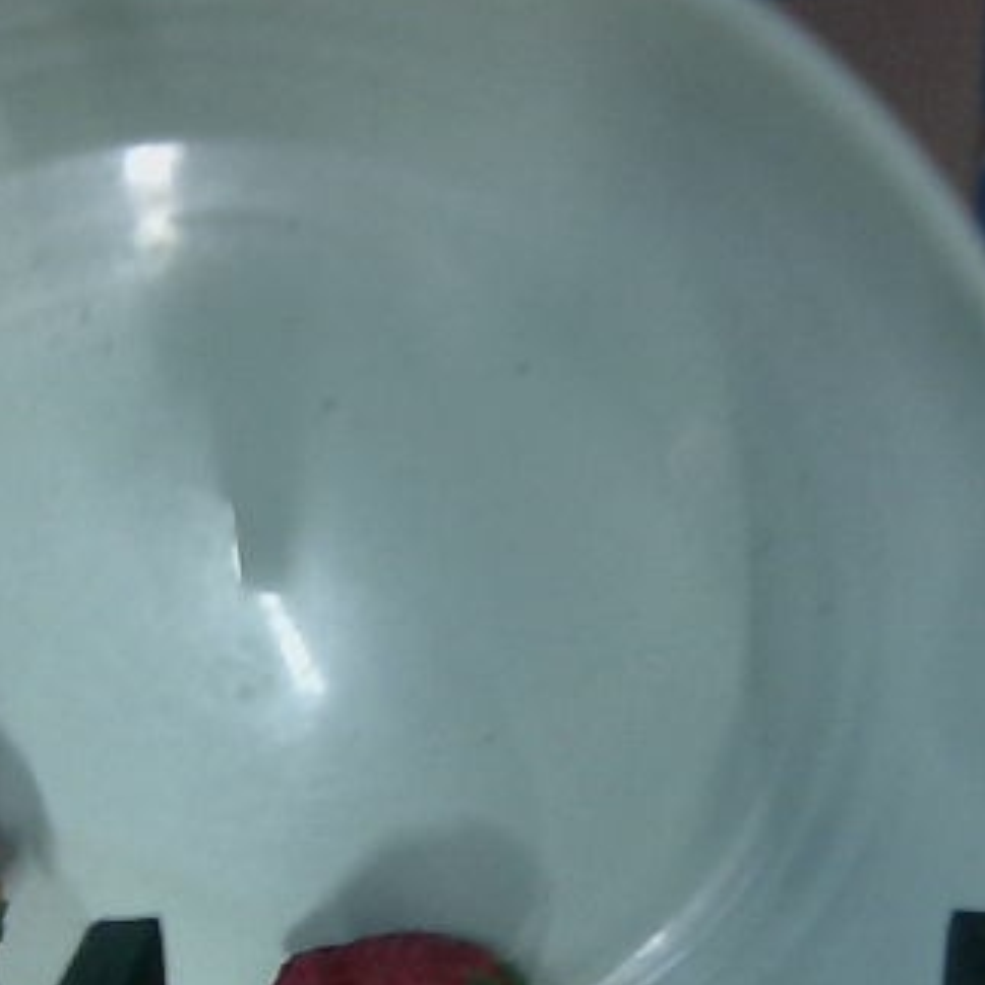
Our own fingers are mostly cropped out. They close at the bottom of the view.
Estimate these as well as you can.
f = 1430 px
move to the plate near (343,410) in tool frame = left by 0.024 metres / up by 0.060 metres / forward by 0.019 metres
